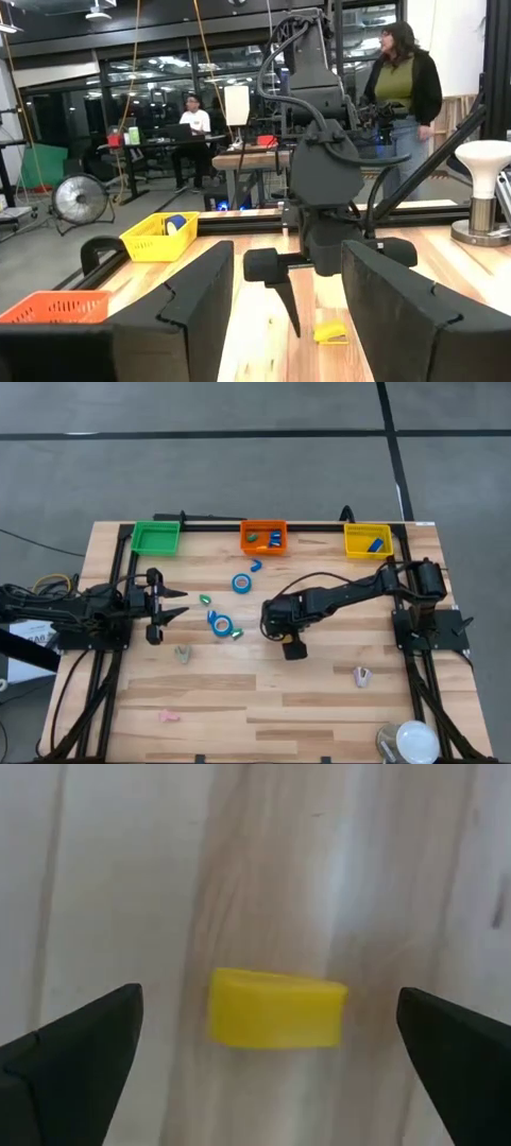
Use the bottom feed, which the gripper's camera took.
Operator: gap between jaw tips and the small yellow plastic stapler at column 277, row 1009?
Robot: 0.7 cm
